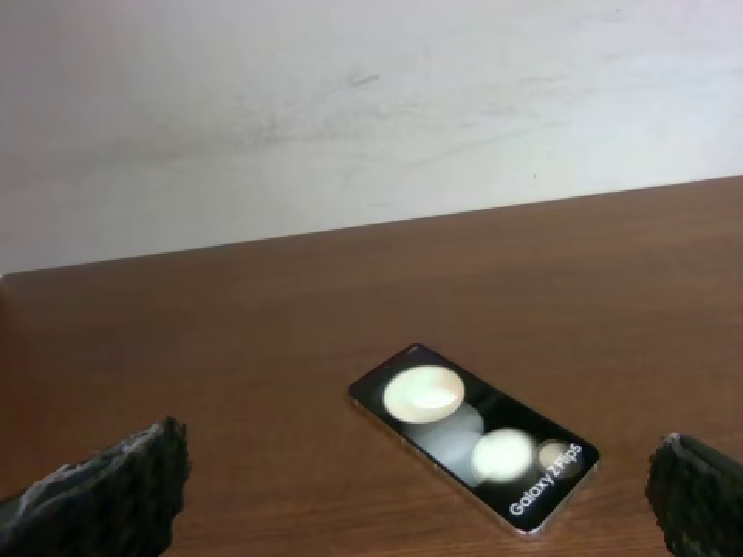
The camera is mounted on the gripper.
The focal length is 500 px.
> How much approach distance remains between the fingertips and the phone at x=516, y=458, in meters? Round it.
0.15
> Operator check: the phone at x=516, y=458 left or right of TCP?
right
